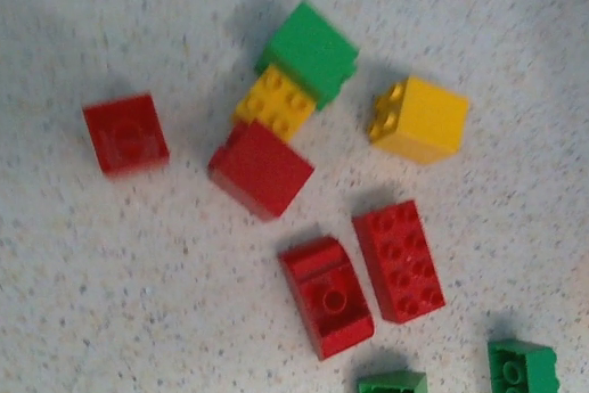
**Question:** Whats the length of the small red plastic brick at x=394, y=248
a. 6 centimetres
b. 3 centimetres
**Answer:** a

**Question:** Quick one: is the small red plastic brick at x=394, y=248 under 5 centimetres wide?
a. No
b. Yes
**Answer:** b

**Question:** How wide is the square yellow brick at x=417, y=125, for grasping purposes?
a. 3 centimetres
b. 5 centimetres
**Answer:** b

